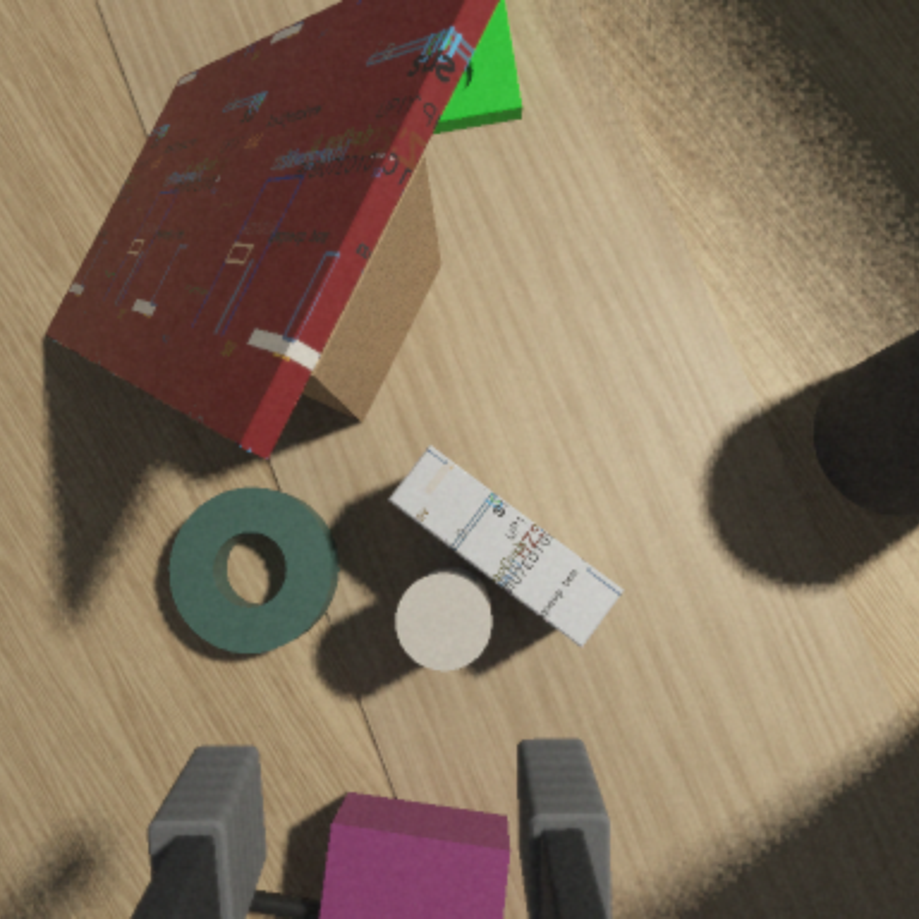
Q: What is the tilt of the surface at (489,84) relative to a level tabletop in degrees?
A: 0°.
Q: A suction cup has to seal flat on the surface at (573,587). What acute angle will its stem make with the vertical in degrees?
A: 0°.
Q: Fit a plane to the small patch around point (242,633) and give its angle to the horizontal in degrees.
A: 0°.
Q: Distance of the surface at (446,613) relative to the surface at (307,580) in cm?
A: 8 centimetres.
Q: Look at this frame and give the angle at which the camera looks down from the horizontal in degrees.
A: 84°.
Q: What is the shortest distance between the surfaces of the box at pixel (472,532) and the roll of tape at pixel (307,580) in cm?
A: 4 centimetres.
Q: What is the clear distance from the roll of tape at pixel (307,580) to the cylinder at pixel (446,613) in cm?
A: 3 centimetres.
